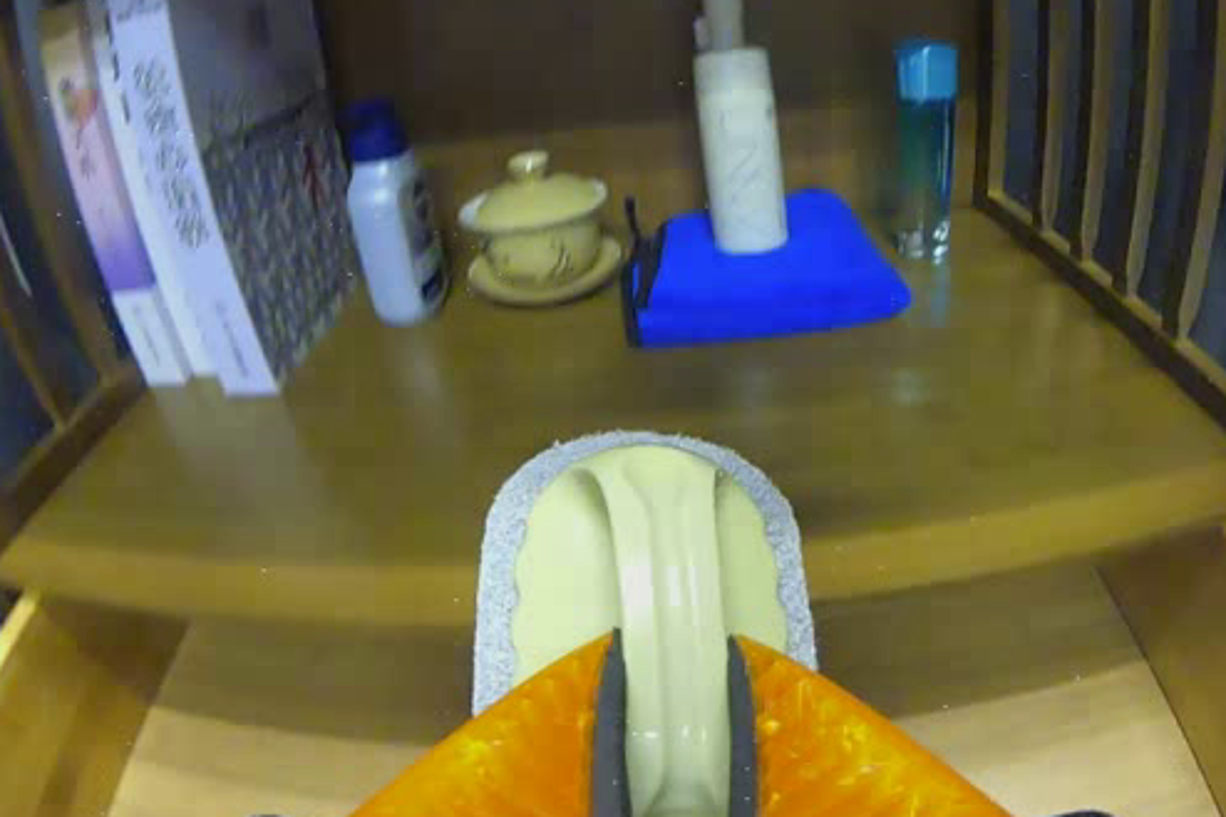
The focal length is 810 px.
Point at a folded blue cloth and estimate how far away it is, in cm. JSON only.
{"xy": [778, 281], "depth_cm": 41.6}
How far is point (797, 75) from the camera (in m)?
0.509
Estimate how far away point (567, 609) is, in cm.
14.5
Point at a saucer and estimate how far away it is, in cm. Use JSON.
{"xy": [562, 294], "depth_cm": 43.9}
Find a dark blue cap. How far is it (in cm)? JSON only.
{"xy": [375, 135], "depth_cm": 39.3}
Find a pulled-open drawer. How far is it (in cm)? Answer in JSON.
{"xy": [256, 738], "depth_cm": 29.2}
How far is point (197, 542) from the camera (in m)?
0.274
